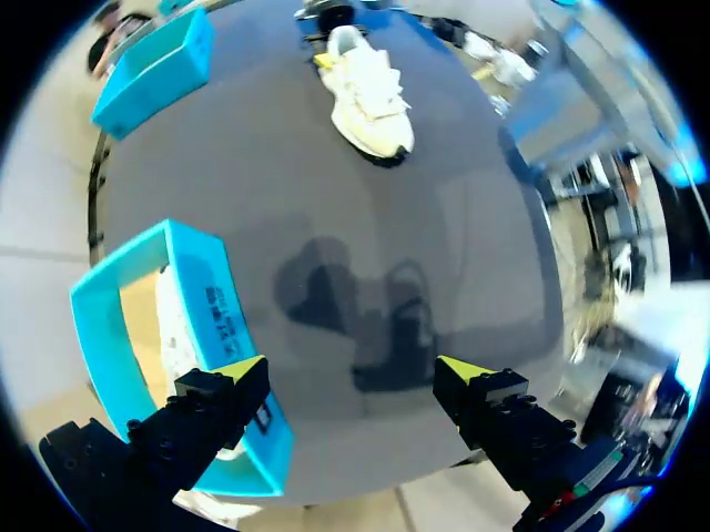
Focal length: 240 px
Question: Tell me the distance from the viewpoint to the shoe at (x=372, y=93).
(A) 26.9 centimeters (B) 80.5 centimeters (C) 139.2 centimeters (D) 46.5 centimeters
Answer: (A) 26.9 centimeters

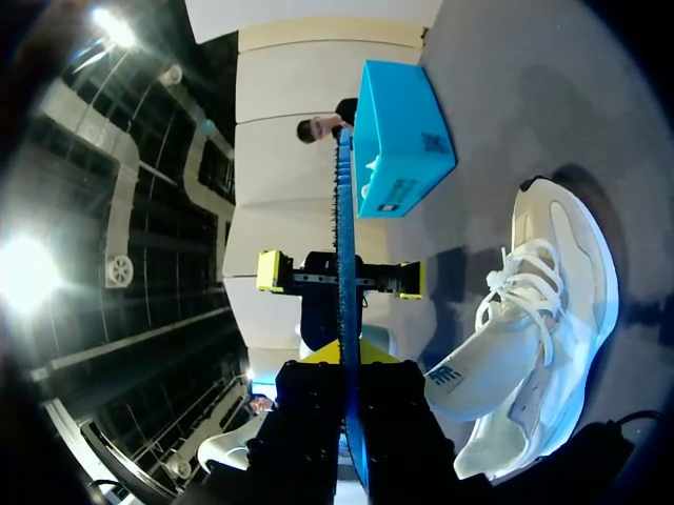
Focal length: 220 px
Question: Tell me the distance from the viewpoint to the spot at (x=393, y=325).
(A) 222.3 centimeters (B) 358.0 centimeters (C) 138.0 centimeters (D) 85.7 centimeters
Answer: (D) 85.7 centimeters

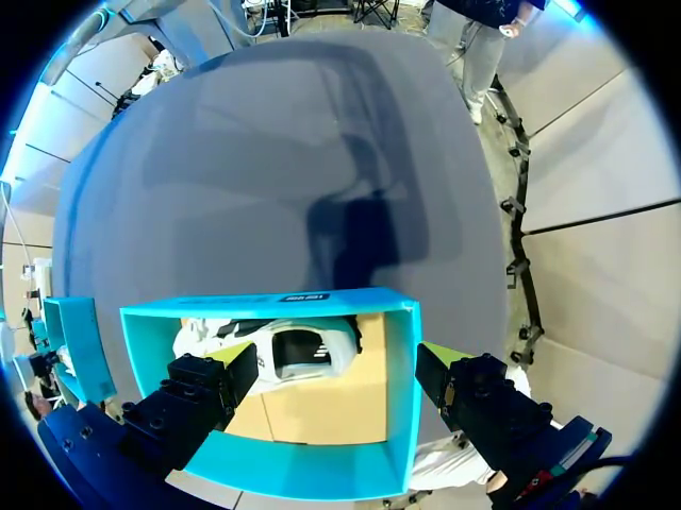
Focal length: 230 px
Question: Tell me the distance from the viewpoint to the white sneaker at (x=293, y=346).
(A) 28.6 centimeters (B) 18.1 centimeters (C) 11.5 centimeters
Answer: (A) 28.6 centimeters

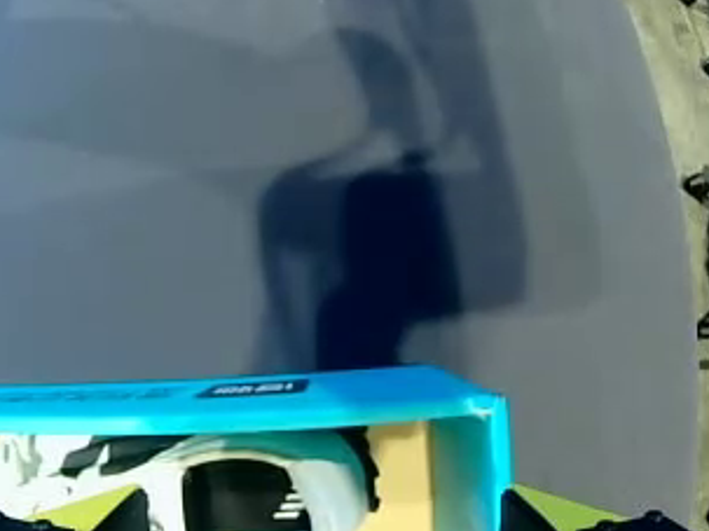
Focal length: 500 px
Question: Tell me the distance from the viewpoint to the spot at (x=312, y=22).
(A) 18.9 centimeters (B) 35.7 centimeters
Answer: (B) 35.7 centimeters

